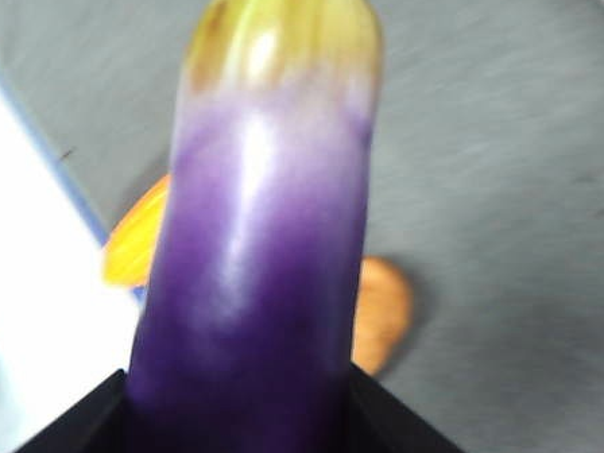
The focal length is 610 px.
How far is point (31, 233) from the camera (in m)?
0.378
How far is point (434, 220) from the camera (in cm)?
36.8
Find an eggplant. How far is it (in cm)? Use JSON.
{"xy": [254, 324], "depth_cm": 9.1}
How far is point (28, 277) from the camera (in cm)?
37.5
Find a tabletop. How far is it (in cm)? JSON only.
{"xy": [517, 188], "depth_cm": 36.8}
